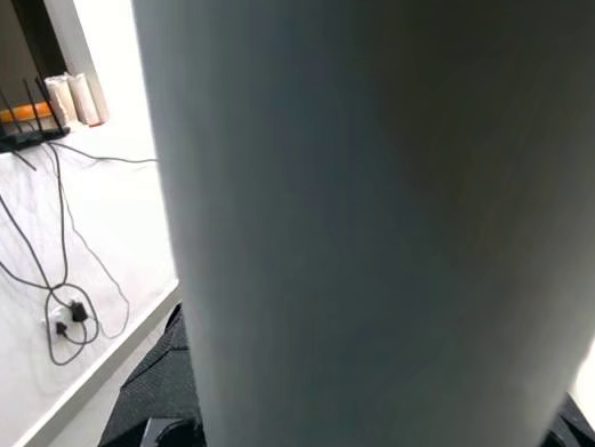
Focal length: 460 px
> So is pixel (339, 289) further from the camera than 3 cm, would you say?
Yes.
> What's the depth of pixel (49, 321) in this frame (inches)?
49 in.
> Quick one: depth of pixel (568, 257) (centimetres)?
5 cm.
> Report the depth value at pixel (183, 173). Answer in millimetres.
50 mm.
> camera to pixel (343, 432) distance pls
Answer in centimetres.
6 cm.
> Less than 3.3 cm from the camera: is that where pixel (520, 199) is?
No.
